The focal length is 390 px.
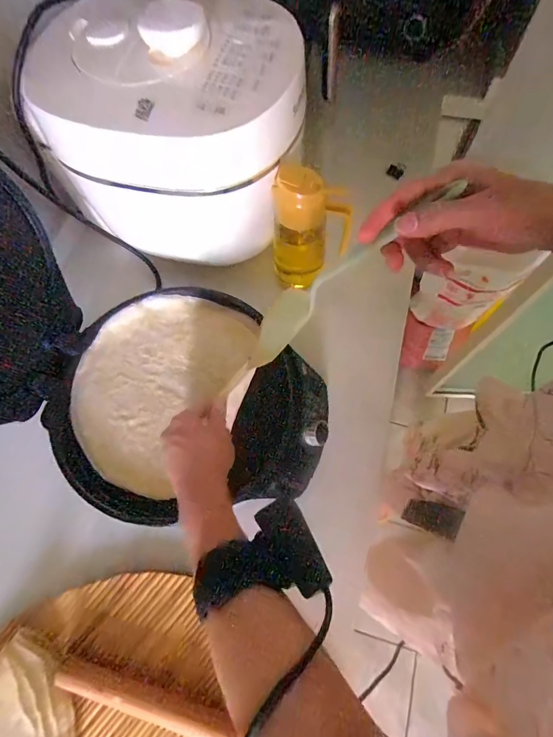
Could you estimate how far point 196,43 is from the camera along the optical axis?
0.400 metres

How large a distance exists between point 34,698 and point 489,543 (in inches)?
17.72

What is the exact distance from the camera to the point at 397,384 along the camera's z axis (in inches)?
26.45

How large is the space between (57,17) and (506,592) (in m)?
0.671

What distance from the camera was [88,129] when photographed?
38.6 centimetres

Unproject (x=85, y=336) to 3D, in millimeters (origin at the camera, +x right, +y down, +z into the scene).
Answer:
(-250, -42, 506)

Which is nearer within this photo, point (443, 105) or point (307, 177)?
point (307, 177)

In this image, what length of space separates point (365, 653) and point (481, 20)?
1365 millimetres

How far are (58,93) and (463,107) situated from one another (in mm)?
712

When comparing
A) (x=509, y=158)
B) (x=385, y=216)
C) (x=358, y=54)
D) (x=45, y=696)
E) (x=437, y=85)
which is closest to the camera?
(x=385, y=216)

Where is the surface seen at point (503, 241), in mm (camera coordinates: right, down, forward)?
(174, -98, 297)

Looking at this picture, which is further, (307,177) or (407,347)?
(407,347)

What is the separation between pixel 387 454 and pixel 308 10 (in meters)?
0.710

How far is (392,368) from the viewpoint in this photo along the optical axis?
65.5 cm

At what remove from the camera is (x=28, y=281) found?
0.454 metres

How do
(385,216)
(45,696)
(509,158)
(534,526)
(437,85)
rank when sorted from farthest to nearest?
(509,158), (437,85), (45,696), (385,216), (534,526)

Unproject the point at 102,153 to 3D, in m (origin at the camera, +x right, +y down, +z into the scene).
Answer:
(-0.182, -0.226, 0.401)

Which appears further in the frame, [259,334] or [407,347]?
[407,347]

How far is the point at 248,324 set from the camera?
0.506 metres

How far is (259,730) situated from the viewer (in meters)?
0.218

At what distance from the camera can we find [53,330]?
478mm

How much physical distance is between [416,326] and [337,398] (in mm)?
179

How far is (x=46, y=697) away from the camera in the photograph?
39.0 centimetres
